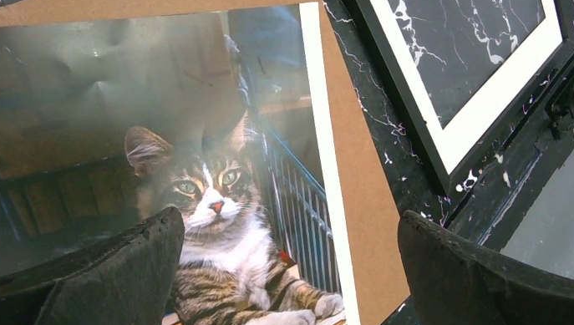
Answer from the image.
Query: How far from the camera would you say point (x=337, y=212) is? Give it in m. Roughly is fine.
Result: Seen from the camera, point (x=337, y=212) lies at a depth of 0.35 m.
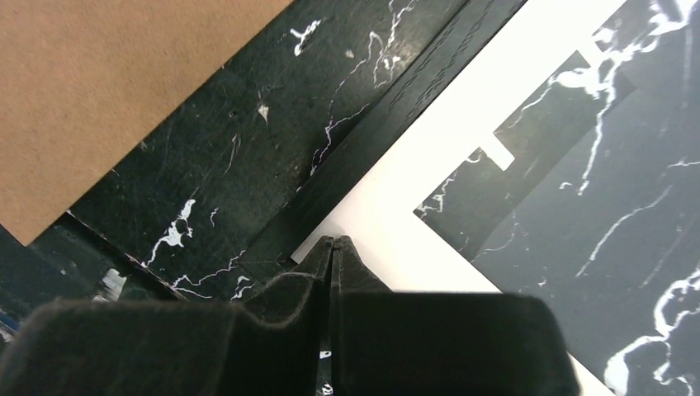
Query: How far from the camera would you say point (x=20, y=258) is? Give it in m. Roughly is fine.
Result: Seen from the camera, point (x=20, y=258) lies at a depth of 0.18 m.
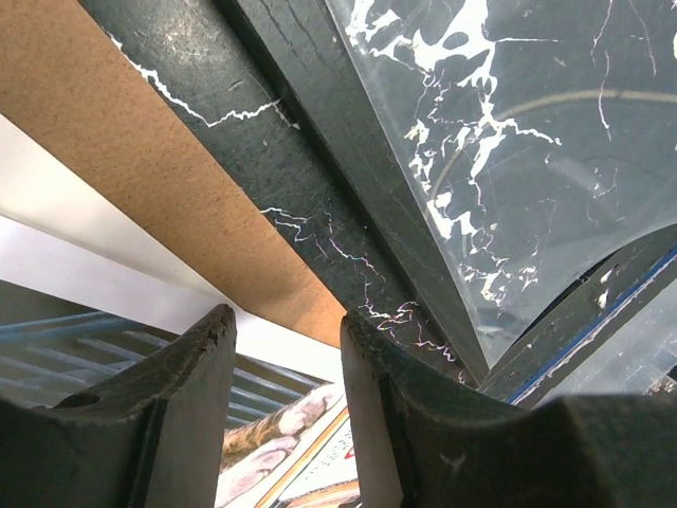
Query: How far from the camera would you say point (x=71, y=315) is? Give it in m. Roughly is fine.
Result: Seen from the camera, point (x=71, y=315) lies at a depth of 0.12 m.
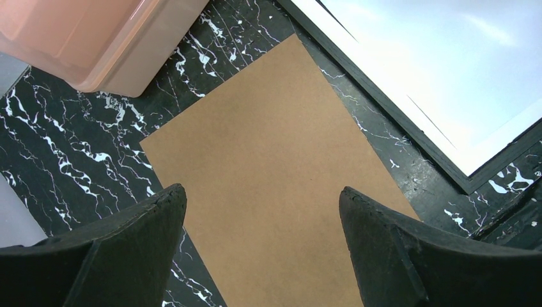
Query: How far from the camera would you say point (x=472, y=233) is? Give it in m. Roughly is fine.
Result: Seen from the camera, point (x=472, y=233) lies at a depth of 0.35 m.
